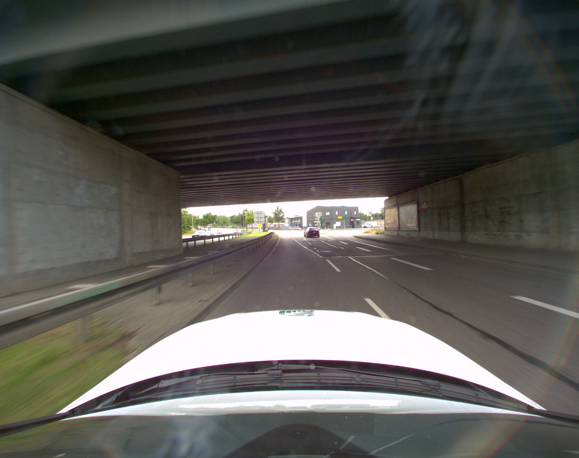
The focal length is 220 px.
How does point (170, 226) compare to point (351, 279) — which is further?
point (170, 226)

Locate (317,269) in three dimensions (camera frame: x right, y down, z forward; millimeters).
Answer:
(908, 1531, 8022)

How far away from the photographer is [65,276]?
610 centimetres

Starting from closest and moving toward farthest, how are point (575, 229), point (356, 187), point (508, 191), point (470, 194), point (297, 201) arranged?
point (575, 229), point (508, 191), point (470, 194), point (356, 187), point (297, 201)

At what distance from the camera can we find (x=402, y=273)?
23.5 feet

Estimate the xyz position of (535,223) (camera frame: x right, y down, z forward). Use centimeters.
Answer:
(1199, -18, 1075)

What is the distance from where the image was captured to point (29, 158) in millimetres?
5313

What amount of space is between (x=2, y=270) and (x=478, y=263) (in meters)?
14.3

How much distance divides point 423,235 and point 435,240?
257cm

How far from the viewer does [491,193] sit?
13.1 m

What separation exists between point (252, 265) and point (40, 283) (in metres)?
5.62

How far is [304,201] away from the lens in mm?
29961

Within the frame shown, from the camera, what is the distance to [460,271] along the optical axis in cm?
729

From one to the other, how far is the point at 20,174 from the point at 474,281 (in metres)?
11.8

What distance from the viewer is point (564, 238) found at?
9.63 m

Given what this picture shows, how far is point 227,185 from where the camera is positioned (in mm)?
18208

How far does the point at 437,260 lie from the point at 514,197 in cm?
674

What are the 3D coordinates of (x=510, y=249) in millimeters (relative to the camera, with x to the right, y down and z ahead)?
(10997, 1089, 10977)

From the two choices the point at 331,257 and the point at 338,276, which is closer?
the point at 338,276

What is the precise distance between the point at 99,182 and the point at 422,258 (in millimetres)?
13156

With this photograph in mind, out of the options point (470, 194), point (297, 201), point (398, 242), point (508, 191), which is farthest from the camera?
point (297, 201)

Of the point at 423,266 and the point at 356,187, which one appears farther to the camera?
the point at 356,187

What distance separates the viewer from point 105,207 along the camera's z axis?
7.46 m
